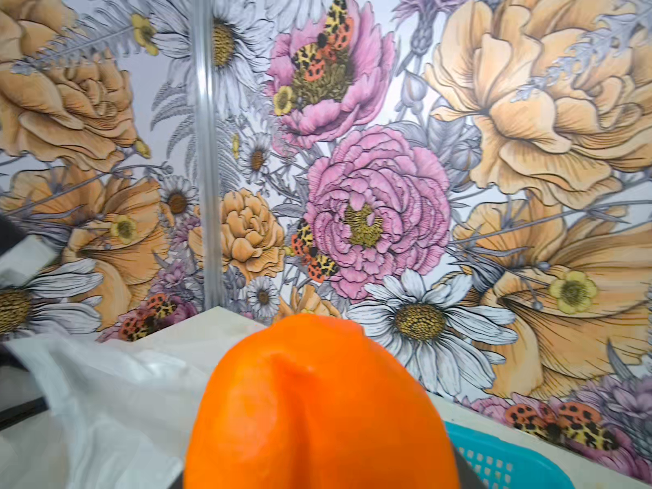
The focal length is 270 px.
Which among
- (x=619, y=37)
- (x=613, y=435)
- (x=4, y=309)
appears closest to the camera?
(x=619, y=37)

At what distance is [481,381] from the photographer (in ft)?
1.70

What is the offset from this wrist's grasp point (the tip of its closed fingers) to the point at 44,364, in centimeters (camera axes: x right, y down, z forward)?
(-20.8, 2.8, 10.9)

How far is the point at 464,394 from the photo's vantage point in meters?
0.54

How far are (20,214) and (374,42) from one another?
0.73 m

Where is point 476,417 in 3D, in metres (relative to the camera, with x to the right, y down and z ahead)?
(0.283, 0.305, 0.498)

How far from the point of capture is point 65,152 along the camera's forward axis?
0.56 m

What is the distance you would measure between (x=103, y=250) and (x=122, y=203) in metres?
0.11

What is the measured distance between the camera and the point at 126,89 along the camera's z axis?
0.63m

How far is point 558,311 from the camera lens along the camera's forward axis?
44.3cm

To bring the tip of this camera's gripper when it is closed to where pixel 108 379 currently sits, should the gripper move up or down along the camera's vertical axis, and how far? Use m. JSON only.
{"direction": "down", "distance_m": 0.047}

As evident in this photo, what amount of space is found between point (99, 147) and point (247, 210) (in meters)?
0.34

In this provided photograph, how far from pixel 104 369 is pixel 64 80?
0.60 m

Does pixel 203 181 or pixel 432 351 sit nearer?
pixel 432 351

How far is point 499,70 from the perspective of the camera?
45.1cm

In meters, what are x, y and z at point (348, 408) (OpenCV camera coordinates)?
(0.005, 0.037, 0.064)

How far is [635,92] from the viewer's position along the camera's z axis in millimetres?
375

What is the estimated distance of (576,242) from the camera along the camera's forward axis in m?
0.42

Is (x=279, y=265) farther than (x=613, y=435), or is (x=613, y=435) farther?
(x=279, y=265)

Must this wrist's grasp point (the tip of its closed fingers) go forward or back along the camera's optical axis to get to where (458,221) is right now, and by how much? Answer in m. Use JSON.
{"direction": "forward", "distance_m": 0.415}

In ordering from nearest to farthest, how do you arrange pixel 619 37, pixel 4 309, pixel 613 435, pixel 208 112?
pixel 619 37 → pixel 613 435 → pixel 4 309 → pixel 208 112

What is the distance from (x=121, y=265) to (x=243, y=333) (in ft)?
1.08

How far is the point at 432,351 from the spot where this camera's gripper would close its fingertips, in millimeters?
545

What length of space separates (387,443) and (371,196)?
553 mm

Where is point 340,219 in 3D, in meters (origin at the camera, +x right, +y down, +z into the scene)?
(0.035, -0.051, 0.637)

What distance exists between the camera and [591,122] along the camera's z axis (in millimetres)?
400
